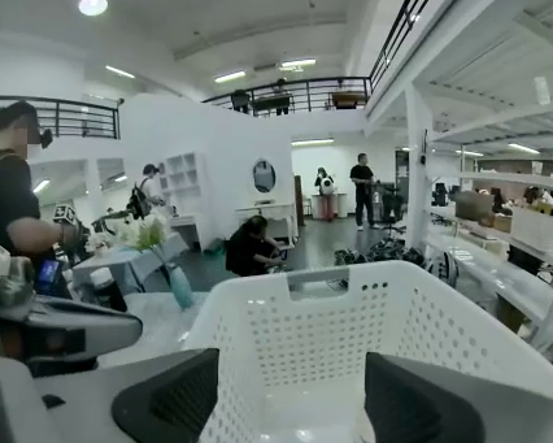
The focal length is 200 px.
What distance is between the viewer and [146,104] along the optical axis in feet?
12.108

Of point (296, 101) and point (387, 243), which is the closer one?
point (387, 243)

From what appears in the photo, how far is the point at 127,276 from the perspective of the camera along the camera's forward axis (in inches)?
43.61

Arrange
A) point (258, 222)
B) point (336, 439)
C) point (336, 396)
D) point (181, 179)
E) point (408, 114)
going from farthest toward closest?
point (181, 179) > point (408, 114) > point (258, 222) > point (336, 396) > point (336, 439)

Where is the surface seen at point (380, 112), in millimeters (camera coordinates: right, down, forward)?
(1918, -2159, 3318)

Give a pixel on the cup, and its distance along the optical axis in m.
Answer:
(362, 431), 0.161 m

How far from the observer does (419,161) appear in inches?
83.56

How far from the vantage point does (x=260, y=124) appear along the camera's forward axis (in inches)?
137.88

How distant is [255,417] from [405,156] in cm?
580.9

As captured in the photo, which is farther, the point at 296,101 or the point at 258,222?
the point at 296,101

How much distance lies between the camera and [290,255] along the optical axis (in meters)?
3.050

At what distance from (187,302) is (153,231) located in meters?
0.232

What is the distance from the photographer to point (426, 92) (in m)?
1.969

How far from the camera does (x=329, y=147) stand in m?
4.990

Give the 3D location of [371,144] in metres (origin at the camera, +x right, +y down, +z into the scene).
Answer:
(2.431, -2.082, 4.755)

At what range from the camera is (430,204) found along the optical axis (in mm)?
2166

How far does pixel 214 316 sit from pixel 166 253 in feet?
5.198

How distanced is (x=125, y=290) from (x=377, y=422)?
158.3 centimetres
